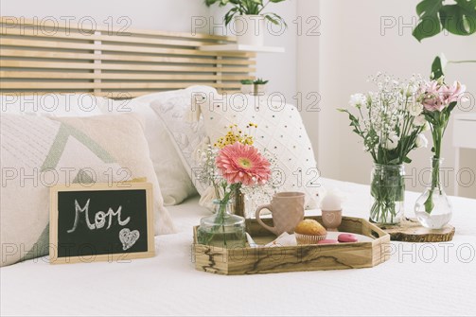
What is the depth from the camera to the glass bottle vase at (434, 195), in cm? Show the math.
Edges: (432, 157), (447, 224)
Physical size parallel to the image plane ≈ 18.2 cm
Apparent size = sqrt((447 - 432)^2 + (224 - 157)^2) = 69 px
Focal length ≈ 600 px
Distance from the camera = focal length * physical size / apparent size = 600 * 18.2 / 69 = 158.3 cm
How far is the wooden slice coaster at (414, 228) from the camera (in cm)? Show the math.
Edges: (382, 229), (455, 229)
Physical size parallel to the image plane ≈ 19.0 cm
Apparent size = 455 - 382 = 73 px
Distance from the camera = focal length * physical size / apparent size = 600 * 19.0 / 73 = 156.2 cm
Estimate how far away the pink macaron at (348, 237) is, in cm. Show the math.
Edges: (337, 239), (357, 239)
Physical size parallel to the image plane ≈ 4.6 cm
Apparent size = 357 - 337 = 20 px
Distance from the camera = focal length * physical size / apparent size = 600 * 4.6 / 20 = 138.0 cm
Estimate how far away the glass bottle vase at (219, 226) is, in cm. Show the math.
Edges: (197, 226), (245, 226)
Physical size parallel to the image plane ≈ 10.7 cm
Apparent size = 245 - 197 = 48 px
Distance from the camera = focal length * physical size / apparent size = 600 * 10.7 / 48 = 133.8 cm
